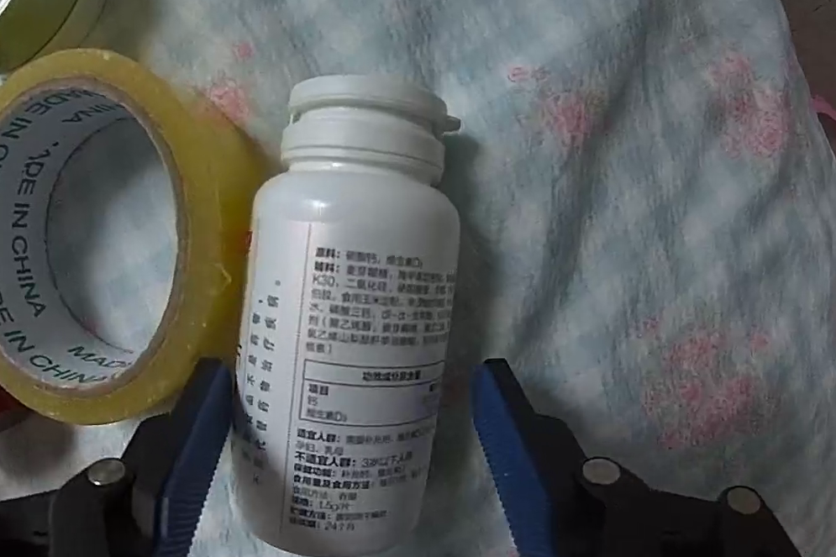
gripper aperture needed for the white bottle at pixel (349, 286)? Roughly is fine.
46 millimeters
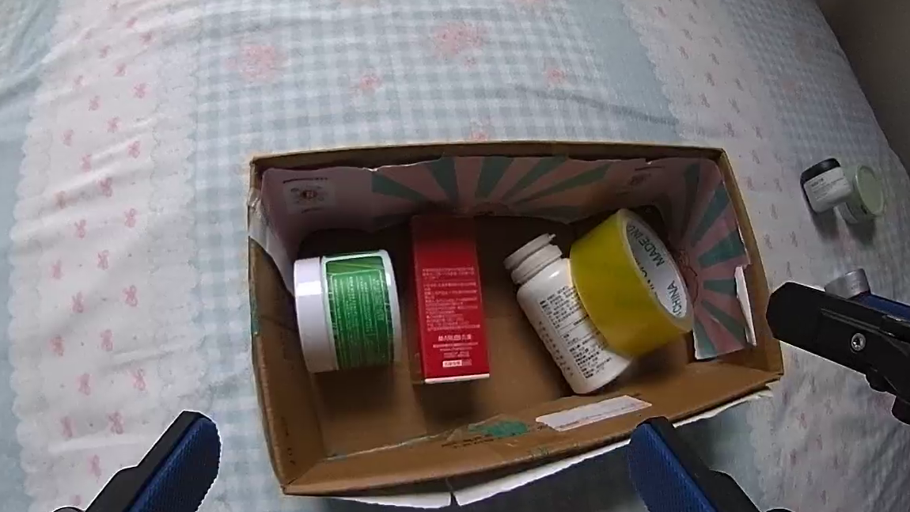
gripper aperture needed for the red carton at pixel (449, 333)? Roughly is fine.
42 millimeters
